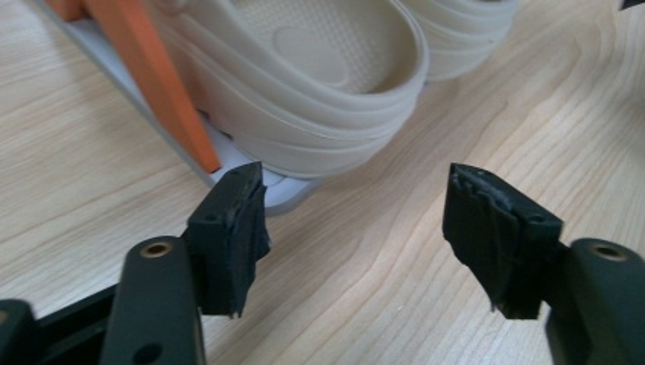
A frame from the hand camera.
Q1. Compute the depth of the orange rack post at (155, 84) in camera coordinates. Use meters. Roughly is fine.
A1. Its depth is about 0.12 meters.

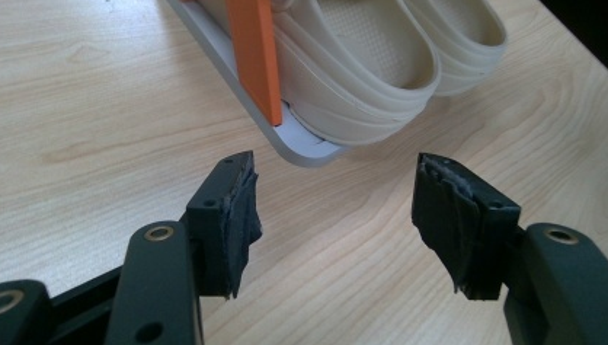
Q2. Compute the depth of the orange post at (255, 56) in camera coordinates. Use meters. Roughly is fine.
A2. Its depth is about 0.17 meters.

